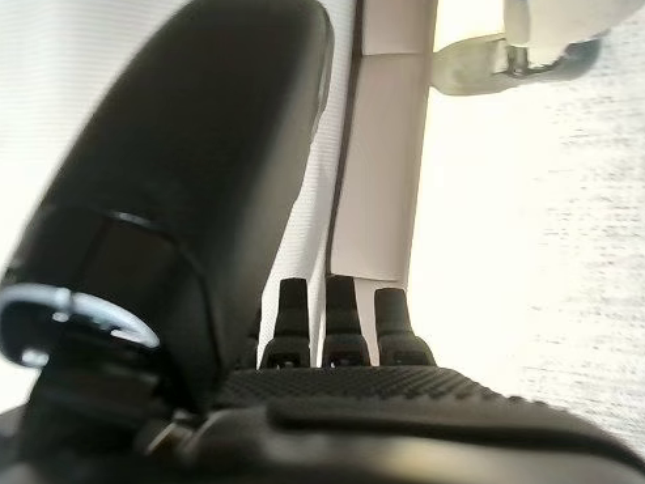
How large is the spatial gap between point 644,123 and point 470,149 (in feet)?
0.669

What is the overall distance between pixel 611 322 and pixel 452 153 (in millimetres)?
333

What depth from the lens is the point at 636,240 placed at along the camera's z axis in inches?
22.56

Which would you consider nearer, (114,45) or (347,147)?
(114,45)

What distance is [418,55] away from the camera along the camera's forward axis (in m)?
0.449

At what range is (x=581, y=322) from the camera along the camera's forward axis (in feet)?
2.009

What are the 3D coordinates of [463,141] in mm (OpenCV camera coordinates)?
(212, -151, 637)

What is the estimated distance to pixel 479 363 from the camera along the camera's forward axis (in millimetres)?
677

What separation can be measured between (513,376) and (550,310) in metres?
0.123

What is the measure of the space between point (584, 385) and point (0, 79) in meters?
0.806

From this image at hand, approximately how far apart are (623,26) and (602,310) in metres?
0.372

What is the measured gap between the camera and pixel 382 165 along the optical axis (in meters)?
0.473

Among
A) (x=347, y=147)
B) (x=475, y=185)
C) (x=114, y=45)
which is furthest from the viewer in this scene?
(x=475, y=185)

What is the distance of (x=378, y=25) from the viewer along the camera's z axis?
0.435m

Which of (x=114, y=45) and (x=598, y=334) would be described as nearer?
(x=114, y=45)

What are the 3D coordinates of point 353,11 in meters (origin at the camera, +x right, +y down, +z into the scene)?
(0.030, -0.231, 0.419)

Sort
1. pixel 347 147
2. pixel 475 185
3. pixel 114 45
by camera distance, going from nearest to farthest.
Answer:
pixel 114 45 → pixel 347 147 → pixel 475 185

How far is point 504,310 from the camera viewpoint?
2.136 ft

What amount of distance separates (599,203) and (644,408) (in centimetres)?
30.7

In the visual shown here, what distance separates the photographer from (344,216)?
487 millimetres

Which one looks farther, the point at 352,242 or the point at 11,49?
the point at 352,242

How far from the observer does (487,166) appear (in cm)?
63.1

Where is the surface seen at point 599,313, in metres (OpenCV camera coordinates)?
(0.396, 0.104, 0.602)
